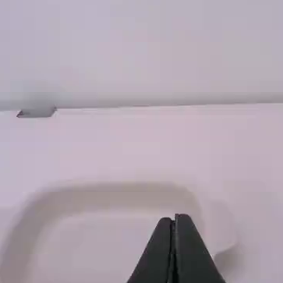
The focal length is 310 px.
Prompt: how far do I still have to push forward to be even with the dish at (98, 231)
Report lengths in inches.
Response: around 6.8 inches

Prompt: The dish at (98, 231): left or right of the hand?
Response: left

